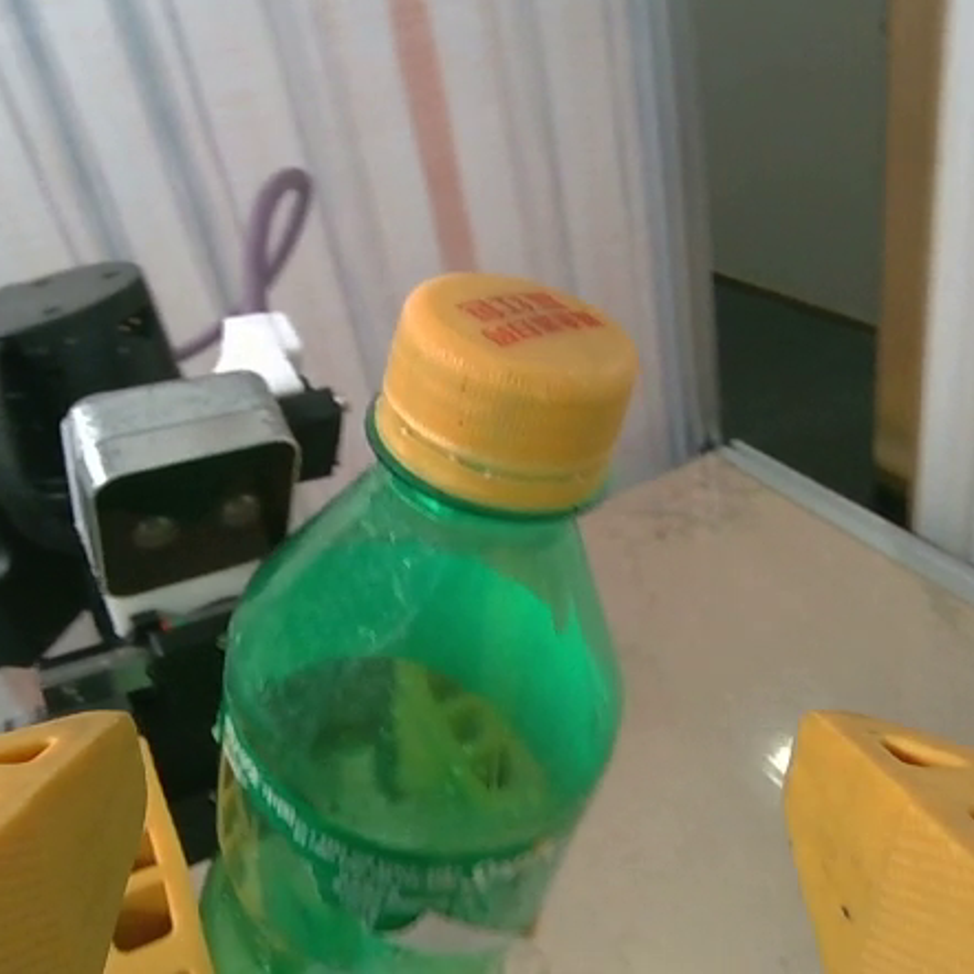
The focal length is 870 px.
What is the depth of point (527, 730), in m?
0.11
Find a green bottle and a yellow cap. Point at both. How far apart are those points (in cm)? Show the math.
Green bottle: at (421, 715), depth ≈ 10.8 cm
Yellow cap: at (510, 377), depth ≈ 9.2 cm
Offset in the image plane ≈ 4.2 cm
Depth offset = 10.8 - 9.2 = 1.6 cm
Total distance = √(offset in the image plane² + depth offset²) = √(4.2² + 1.6²) = 4.5 cm
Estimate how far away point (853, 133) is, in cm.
257.5
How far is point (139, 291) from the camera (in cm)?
25.5
